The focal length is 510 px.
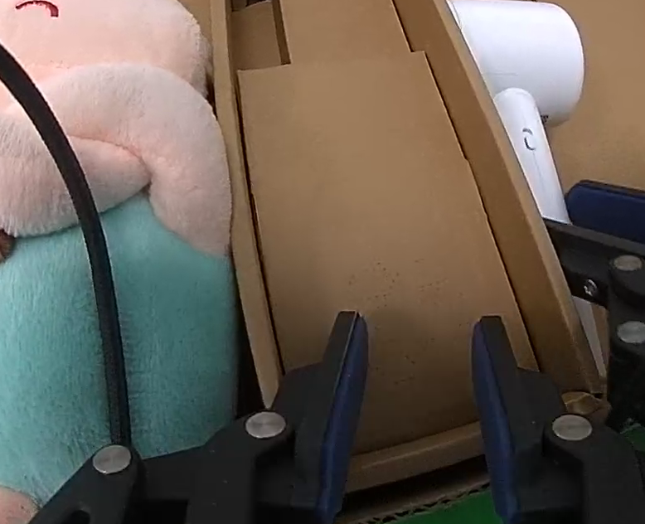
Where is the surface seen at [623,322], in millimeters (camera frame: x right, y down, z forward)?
(58, 13, 88)

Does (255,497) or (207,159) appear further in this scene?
(207,159)

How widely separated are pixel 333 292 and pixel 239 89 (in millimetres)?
73

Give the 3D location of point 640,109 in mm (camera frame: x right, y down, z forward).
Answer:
(156, -74, 210)

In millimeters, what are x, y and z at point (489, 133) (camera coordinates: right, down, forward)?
(46, -35, 133)

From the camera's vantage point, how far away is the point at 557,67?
0.160m

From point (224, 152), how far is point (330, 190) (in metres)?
0.035

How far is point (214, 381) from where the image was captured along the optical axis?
0.107 meters

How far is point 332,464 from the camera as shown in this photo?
7.6 cm

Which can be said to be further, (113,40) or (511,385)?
(113,40)

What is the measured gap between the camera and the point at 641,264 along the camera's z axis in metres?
0.099

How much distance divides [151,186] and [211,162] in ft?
0.051

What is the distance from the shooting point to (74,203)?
9.1 cm

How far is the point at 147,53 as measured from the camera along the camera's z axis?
11.3 centimetres

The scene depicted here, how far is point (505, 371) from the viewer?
9.1 cm

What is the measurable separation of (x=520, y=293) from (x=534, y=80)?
0.083 metres

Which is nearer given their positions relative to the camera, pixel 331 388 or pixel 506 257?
pixel 331 388

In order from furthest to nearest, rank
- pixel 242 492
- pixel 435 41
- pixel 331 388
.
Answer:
pixel 435 41
pixel 331 388
pixel 242 492

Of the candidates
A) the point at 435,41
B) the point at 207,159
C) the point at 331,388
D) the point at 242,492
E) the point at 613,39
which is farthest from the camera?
the point at 613,39

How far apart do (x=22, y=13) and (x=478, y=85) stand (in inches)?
5.08

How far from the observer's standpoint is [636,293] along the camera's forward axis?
0.292 ft

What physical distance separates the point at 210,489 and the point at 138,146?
2.76 inches

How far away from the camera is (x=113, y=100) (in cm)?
10.0
